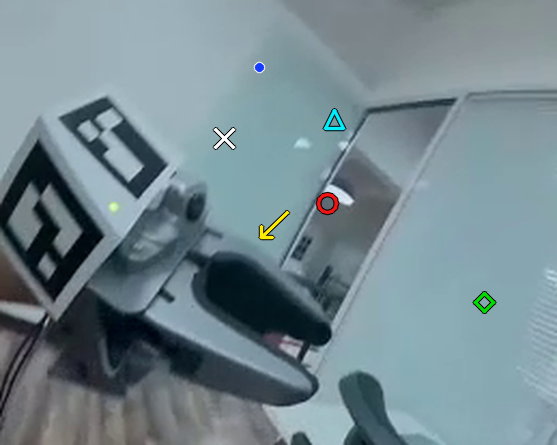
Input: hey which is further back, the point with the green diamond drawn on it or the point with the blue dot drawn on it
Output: the point with the blue dot drawn on it
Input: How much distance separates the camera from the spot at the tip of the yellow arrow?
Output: 239 centimeters
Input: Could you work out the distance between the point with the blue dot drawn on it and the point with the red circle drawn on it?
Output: 104 centimeters
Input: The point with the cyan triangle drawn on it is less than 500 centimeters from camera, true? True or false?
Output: true
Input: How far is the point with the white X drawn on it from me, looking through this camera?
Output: 224 centimeters
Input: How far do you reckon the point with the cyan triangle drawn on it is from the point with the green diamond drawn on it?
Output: 183 centimeters
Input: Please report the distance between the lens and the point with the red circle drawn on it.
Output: 248 centimeters
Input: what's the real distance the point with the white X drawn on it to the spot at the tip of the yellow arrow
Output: 69 centimeters
